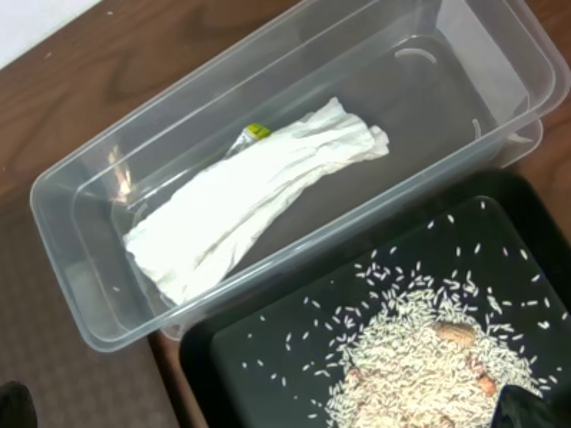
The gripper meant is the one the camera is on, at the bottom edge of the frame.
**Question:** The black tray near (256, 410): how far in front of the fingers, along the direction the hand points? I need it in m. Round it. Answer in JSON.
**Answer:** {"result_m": 0.21}

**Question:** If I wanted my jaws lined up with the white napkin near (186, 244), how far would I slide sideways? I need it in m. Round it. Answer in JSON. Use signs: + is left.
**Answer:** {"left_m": 0.06}

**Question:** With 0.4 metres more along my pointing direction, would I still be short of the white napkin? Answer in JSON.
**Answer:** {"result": false}

